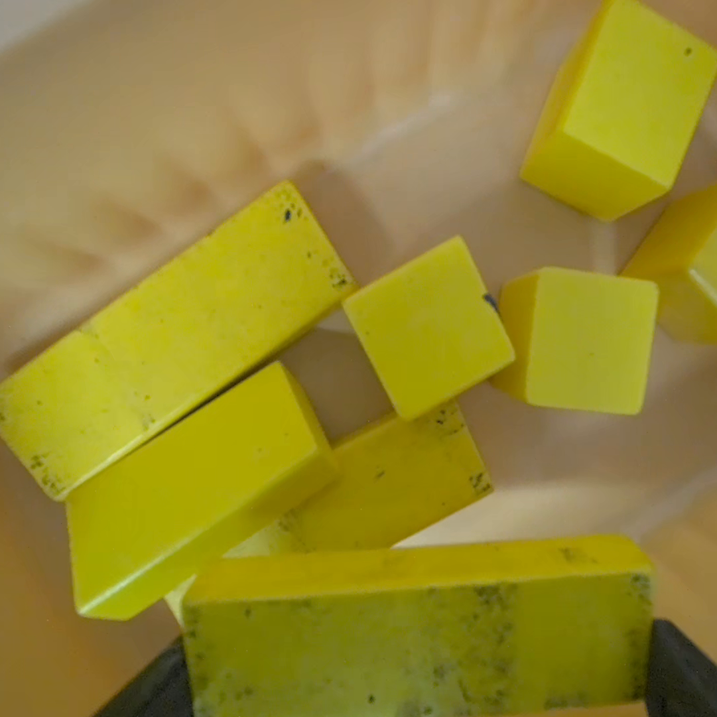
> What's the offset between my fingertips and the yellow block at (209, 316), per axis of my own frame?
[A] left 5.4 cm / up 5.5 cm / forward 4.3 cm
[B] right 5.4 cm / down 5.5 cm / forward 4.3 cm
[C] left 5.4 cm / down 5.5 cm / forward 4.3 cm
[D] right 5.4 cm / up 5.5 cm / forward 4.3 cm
A
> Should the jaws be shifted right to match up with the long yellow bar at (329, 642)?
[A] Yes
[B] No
B
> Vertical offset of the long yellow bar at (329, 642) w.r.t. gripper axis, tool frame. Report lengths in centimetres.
Up 1.6 cm.
